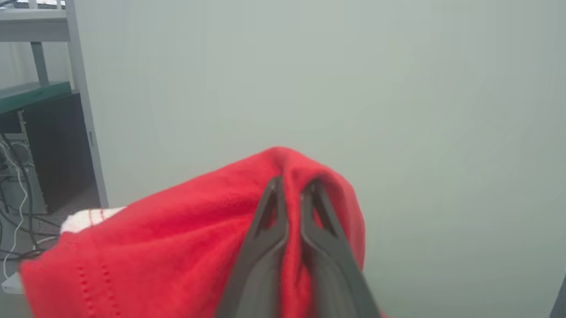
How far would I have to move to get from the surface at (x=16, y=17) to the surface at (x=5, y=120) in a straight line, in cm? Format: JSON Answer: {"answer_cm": 59.7}
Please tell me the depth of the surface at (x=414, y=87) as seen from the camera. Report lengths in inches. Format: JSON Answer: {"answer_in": 20.8}
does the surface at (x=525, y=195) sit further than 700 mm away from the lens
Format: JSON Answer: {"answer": false}
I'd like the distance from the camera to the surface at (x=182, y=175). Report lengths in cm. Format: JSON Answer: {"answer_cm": 72.1}
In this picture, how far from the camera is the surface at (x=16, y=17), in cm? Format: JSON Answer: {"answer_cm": 72.4}
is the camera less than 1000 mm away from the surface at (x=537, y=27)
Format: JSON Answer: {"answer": true}
